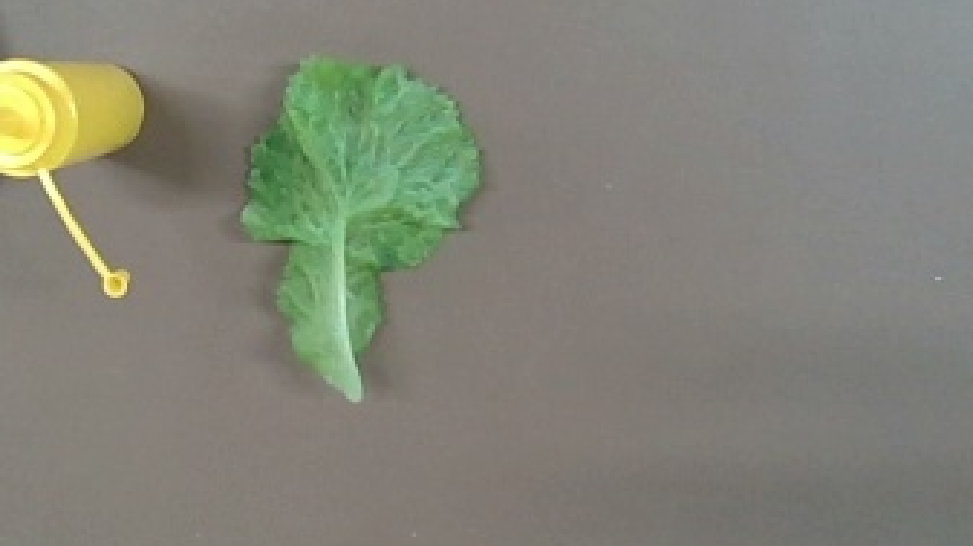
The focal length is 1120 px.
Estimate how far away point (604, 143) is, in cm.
58.5
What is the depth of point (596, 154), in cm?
58.7
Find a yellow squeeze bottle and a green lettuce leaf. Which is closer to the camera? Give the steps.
Yellow squeeze bottle: pixel (36, 117), depth ≈ 43.8 cm
Green lettuce leaf: pixel (368, 166), depth ≈ 57.4 cm
Depths: 43.8 < 57.4
Closer: yellow squeeze bottle
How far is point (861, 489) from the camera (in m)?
0.616
